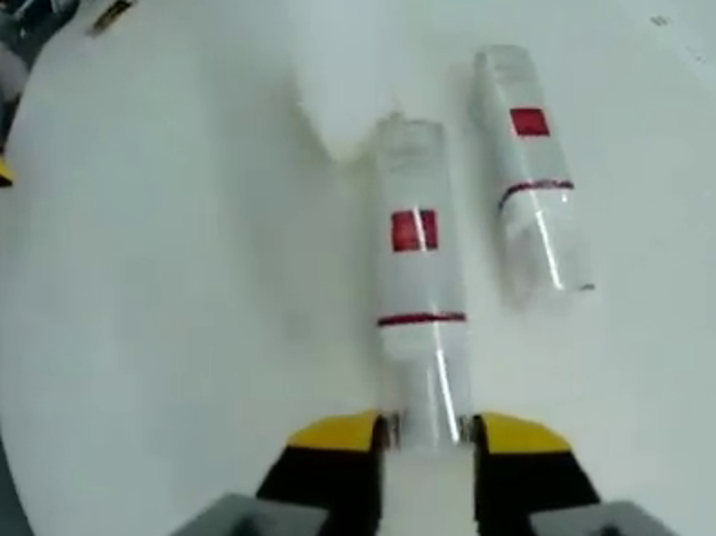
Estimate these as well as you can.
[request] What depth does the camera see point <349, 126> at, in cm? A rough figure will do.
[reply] 15
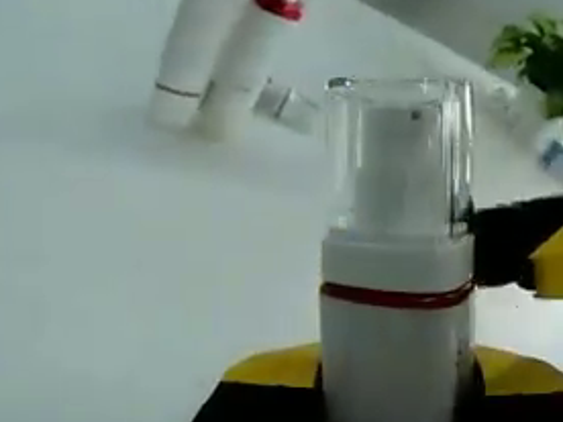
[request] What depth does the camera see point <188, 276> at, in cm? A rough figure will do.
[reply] 26
